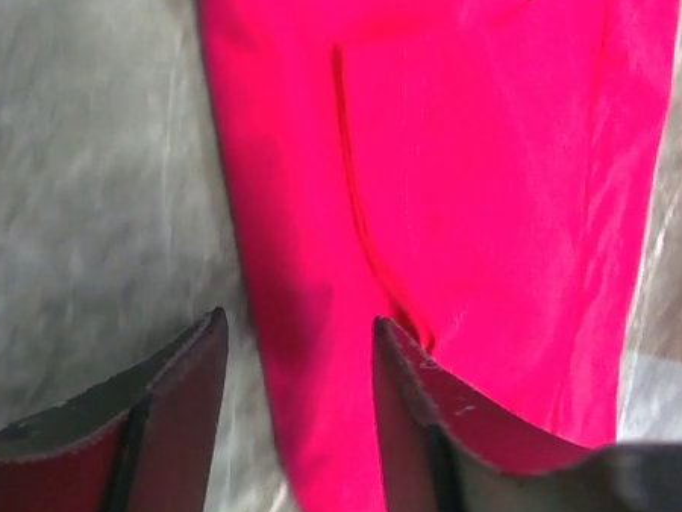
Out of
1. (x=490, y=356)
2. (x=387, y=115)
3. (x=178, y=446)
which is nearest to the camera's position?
(x=178, y=446)

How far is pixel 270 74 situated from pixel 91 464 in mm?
101

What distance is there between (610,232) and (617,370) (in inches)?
3.71

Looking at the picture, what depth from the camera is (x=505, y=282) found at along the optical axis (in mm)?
232

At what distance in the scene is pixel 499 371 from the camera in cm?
24.9

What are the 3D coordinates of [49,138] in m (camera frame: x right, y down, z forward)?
(-0.057, -0.023, 0.113)

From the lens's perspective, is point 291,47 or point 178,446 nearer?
point 178,446

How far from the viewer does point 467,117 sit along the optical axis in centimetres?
19.7

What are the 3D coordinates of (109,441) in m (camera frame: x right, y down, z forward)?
(-0.028, 0.023, 0.071)

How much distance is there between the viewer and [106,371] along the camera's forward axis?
0.13 metres

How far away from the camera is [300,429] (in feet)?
0.56

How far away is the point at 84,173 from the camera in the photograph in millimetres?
119

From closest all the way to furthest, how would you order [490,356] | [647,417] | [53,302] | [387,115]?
[53,302] < [387,115] < [490,356] < [647,417]

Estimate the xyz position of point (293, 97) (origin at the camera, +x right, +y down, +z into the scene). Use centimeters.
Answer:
(-1.2, -3.9, 14.4)

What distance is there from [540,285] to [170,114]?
177 millimetres

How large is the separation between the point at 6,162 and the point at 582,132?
0.764 ft

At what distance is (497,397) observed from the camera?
0.26 metres

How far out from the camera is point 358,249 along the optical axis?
0.17 meters

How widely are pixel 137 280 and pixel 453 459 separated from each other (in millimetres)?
90

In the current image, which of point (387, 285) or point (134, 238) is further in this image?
point (387, 285)

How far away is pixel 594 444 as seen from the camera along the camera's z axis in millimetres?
342

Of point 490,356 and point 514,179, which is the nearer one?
point 514,179

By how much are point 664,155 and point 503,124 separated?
20.9cm
